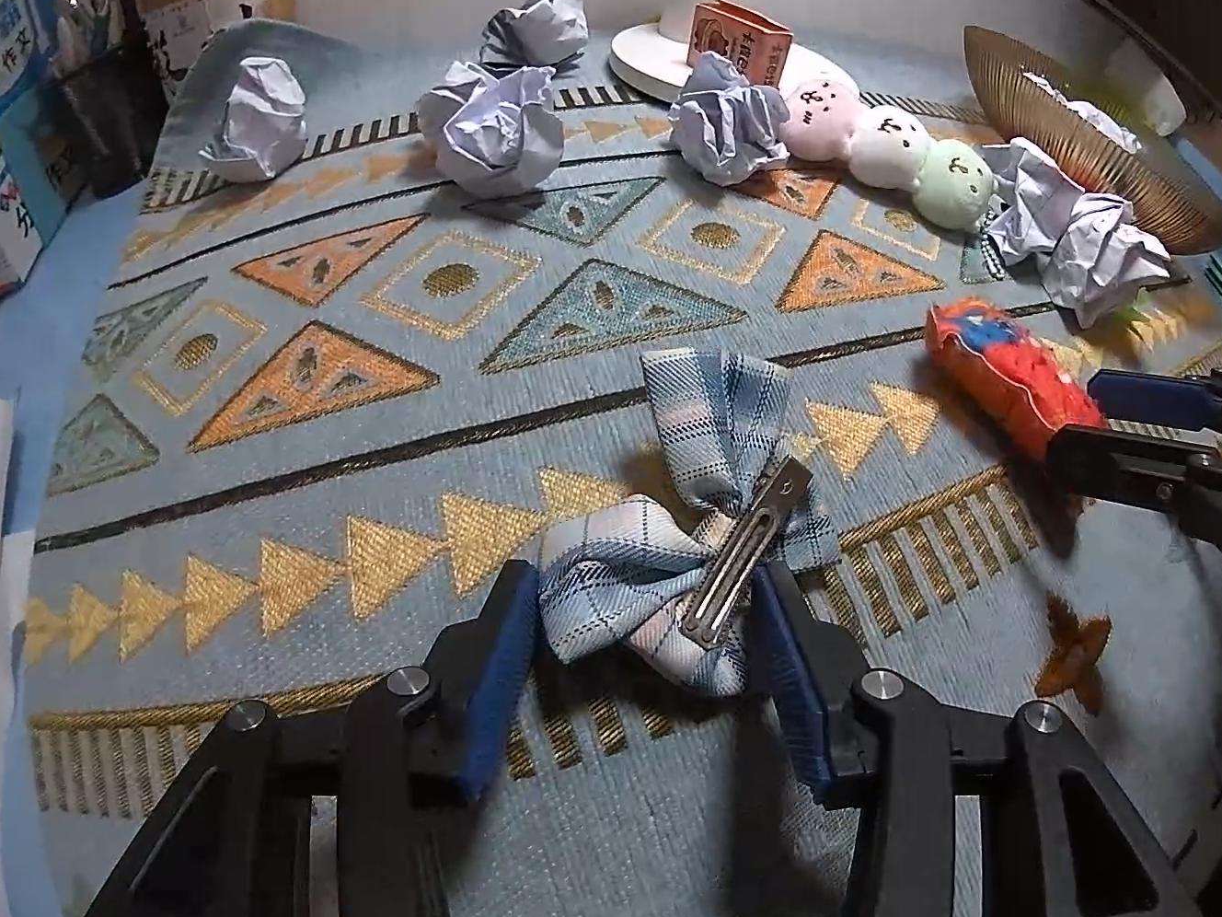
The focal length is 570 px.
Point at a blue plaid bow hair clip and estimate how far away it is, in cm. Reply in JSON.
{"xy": [618, 573], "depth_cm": 11.4}
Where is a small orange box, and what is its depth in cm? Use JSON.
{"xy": [726, 29], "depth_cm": 23.9}
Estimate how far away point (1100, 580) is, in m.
0.138
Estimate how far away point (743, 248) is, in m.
0.204
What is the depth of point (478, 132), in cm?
18.1
